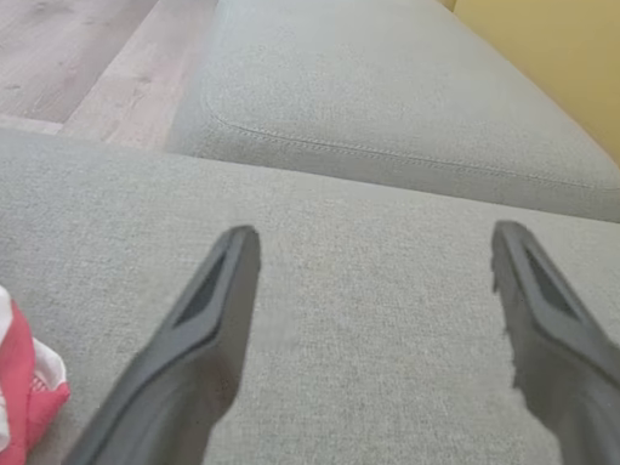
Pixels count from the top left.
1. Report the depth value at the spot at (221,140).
Approximately 24.2 inches
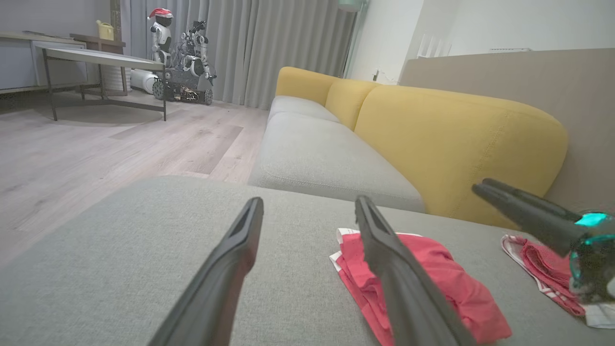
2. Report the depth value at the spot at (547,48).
Approximately 39.6 inches
